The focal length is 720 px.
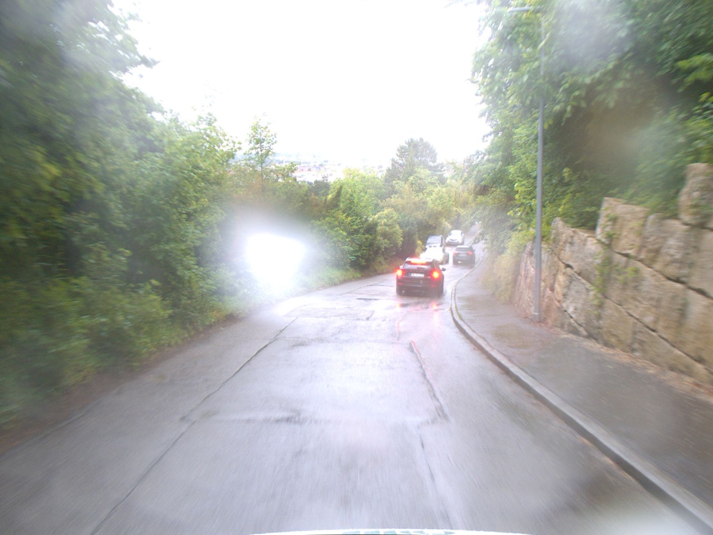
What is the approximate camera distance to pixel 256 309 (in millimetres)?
20386

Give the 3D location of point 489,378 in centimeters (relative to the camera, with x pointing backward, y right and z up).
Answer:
(-946, 175, -139)

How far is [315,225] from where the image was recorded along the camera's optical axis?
35136 mm

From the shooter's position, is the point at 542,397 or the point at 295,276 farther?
the point at 295,276

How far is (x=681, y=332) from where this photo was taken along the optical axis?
859 centimetres

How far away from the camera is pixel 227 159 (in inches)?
723

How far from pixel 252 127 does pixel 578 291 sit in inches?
678

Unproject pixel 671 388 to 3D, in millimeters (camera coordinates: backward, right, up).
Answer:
(-7470, 3280, -1201)

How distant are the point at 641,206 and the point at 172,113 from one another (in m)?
11.7

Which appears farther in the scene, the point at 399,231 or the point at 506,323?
the point at 399,231

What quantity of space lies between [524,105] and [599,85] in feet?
6.01

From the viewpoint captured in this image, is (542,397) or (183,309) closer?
(542,397)

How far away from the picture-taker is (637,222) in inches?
402

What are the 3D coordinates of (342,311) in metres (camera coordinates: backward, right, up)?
(-20.94, -0.40, -1.23)

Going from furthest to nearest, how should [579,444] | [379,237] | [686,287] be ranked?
[379,237] > [686,287] > [579,444]

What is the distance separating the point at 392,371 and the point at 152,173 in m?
6.15

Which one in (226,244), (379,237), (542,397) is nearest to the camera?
(542,397)

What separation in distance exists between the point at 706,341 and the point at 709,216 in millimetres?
1340

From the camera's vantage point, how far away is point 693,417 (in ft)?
20.3

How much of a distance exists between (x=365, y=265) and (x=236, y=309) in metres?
21.9

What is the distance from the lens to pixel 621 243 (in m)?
11.1

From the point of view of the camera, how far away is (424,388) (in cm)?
879

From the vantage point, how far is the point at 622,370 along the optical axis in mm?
8763
